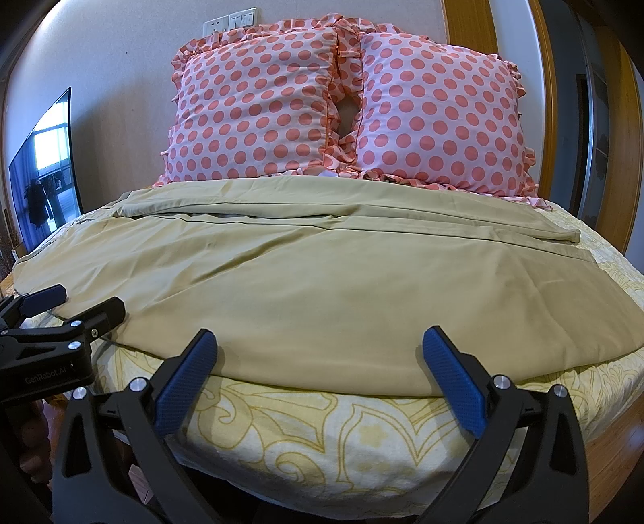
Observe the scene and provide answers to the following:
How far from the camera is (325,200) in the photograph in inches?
12.51

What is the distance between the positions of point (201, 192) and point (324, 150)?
25.2cm

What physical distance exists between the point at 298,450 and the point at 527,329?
136mm

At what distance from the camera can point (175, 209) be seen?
0.942 ft

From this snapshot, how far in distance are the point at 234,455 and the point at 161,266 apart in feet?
0.542

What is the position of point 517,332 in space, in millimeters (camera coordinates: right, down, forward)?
(111, 38, 103)

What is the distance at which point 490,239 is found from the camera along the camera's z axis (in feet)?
0.658

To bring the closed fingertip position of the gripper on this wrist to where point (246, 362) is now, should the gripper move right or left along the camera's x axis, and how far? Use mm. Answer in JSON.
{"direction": "left", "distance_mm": 36}

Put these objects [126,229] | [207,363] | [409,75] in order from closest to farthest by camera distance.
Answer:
1. [207,363]
2. [126,229]
3. [409,75]

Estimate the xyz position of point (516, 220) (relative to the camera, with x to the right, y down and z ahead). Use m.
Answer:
(0.280, -0.063, 0.269)

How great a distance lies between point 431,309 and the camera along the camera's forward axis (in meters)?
0.132

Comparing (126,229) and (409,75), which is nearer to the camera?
(126,229)

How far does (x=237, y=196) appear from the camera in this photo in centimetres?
36.5

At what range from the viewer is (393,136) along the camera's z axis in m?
0.409

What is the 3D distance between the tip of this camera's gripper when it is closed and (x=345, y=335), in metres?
0.013

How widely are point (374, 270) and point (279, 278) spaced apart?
0.066 m

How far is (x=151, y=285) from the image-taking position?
0.152m

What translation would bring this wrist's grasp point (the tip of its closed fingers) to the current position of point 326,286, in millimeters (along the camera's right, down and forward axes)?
(2, -23, 27)

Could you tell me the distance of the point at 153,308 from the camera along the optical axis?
0.128m

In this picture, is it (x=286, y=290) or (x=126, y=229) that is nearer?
(x=286, y=290)

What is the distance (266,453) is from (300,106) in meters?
0.541

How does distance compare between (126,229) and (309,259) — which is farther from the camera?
(126,229)

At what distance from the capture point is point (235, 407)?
3.47 inches

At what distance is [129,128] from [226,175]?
1.832ft

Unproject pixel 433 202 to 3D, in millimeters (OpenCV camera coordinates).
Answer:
(147, -82, 295)

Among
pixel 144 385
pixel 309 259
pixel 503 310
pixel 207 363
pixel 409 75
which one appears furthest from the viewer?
pixel 409 75

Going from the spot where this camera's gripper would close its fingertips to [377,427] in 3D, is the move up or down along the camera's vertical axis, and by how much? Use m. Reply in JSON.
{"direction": "down", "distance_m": 0.027}
